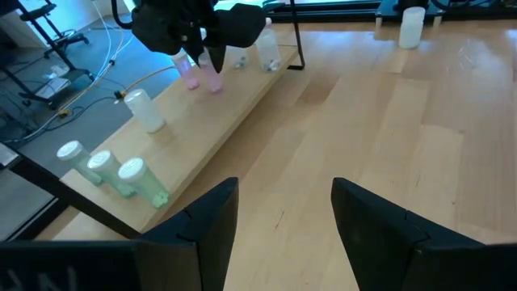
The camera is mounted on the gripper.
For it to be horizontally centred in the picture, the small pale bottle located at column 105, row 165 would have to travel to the right.
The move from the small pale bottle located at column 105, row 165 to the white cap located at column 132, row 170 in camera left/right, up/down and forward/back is 4.2 centimetres right, 0.4 centimetres down and 2.5 centimetres back.
